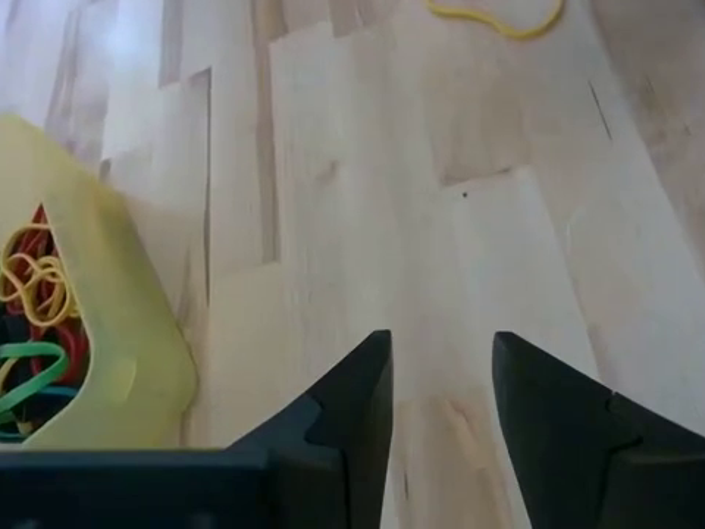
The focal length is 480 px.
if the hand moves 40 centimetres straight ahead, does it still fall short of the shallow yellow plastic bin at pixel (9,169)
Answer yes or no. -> No
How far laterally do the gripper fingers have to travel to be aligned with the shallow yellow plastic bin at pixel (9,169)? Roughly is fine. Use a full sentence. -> The off-center distance of the shallow yellow plastic bin at pixel (9,169) from the gripper centerline is 0.23 metres to the left.
